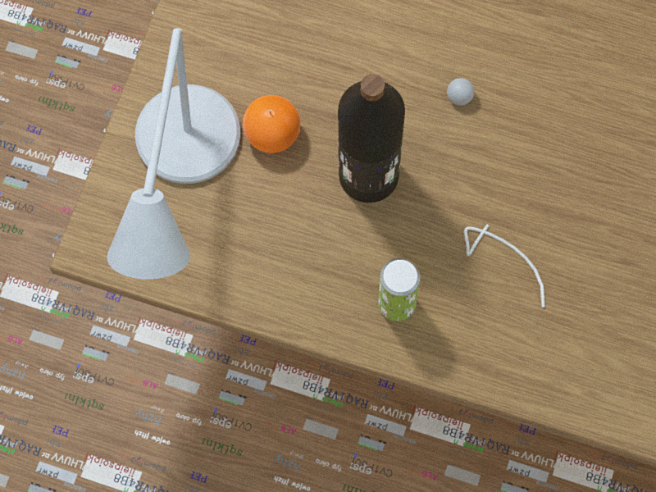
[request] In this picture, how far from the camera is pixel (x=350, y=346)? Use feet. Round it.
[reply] 7 feet.
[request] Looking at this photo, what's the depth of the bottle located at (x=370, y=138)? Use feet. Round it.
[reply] 6 feet.
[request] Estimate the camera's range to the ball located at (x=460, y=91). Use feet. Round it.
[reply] 7 feet.
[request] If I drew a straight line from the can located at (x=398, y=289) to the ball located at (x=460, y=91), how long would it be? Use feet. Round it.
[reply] 1 foot.
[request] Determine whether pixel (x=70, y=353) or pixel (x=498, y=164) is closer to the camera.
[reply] Pixel (x=498, y=164).
